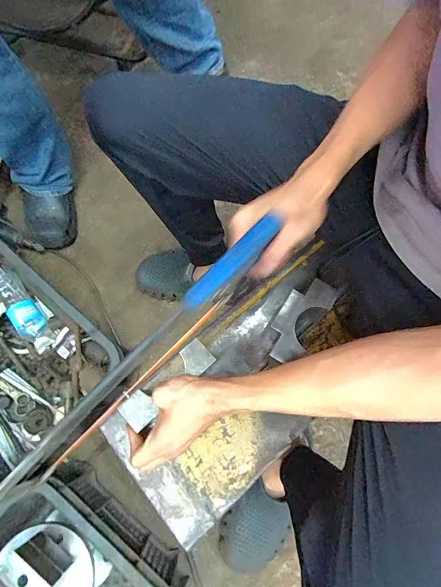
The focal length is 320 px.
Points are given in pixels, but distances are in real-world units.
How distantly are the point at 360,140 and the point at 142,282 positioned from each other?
60.0 centimetres

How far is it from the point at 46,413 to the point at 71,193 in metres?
0.560

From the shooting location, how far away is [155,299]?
0.820 metres

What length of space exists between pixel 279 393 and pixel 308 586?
0.162m

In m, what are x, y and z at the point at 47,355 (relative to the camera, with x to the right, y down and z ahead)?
(-0.403, 0.144, 0.753)

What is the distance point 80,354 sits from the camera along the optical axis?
2.389ft

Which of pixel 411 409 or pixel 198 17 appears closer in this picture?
pixel 411 409

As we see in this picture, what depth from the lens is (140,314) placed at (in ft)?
2.676

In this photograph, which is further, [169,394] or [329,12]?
[329,12]

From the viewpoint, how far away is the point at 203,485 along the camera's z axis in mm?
424

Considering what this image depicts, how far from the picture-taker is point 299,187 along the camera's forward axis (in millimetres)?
312

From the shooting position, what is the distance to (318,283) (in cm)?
43.0

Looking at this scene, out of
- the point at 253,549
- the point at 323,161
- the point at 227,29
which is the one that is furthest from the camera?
the point at 227,29

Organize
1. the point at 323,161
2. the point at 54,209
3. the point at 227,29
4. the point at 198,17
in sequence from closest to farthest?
the point at 323,161
the point at 198,17
the point at 54,209
the point at 227,29

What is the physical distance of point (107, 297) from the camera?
82.5 centimetres

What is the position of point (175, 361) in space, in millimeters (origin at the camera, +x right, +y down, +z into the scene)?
(-65, 99, 469)

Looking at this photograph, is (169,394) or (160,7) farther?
(160,7)

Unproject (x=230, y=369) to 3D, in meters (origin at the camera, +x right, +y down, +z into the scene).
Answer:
(0.015, 0.111, 0.470)

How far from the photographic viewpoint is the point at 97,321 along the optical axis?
804mm

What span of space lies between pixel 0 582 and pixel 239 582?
432 millimetres

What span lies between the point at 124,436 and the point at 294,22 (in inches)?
57.50

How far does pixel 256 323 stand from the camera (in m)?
0.493

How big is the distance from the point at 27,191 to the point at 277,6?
116.1cm
